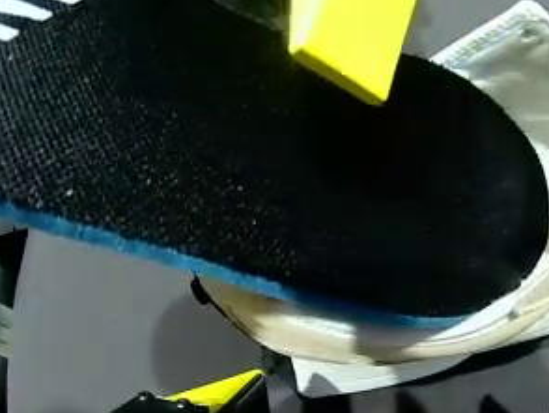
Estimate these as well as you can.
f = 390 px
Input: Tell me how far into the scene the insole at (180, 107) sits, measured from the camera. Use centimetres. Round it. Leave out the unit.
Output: 6
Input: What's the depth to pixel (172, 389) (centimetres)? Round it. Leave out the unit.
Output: 19
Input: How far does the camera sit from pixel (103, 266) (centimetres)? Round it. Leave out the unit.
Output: 25
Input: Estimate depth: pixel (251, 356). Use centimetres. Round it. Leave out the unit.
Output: 19
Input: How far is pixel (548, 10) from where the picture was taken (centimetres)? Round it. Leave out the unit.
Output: 26
